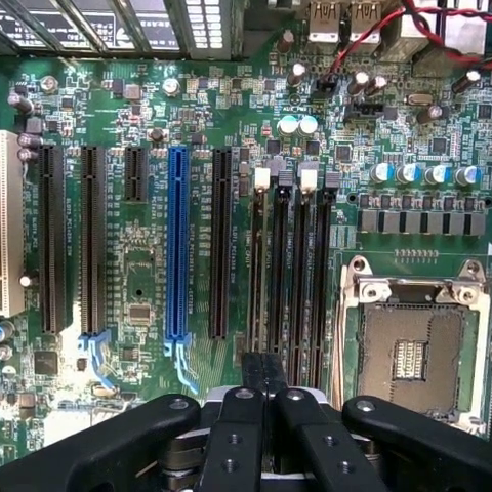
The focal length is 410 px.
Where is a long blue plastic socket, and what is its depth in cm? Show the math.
Location: (177, 247)
Edge pixels: (172, 148), (181, 382)
Size in pixels = sqrt((181 - 172)^2 + (382 - 148)^2) = 234 px
True size: about 10.9 cm
Depth = focal length * true size / size in pixels = 410 * 10.9 / 234 = 19.1 cm
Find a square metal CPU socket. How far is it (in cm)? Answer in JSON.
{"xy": [419, 347], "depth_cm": 19.7}
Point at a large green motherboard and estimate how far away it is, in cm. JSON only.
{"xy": [140, 273], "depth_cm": 19.7}
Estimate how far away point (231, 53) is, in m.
0.182
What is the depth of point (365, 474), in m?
0.073
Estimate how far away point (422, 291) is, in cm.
19.5
